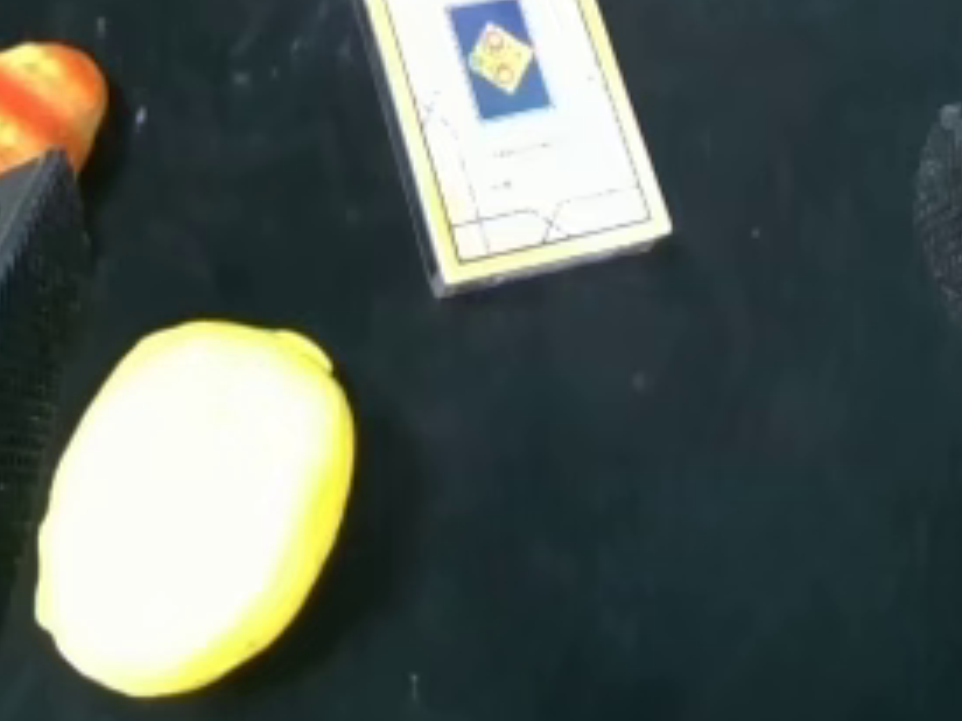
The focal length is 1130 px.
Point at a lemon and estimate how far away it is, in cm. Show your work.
Pixel: (201, 488)
Endpoints: (105, 685), (280, 334)
Size in the image = sqrt((280 - 105)^2 + (685 - 334)^2) = 392 px
Real size: about 7.6 cm
Depth = focal length * real size / size in the image = 1130 * 7.6 / 392 = 21.9 cm
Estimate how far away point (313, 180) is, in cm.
29.9
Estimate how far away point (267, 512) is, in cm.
22.2
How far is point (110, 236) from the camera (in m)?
0.288
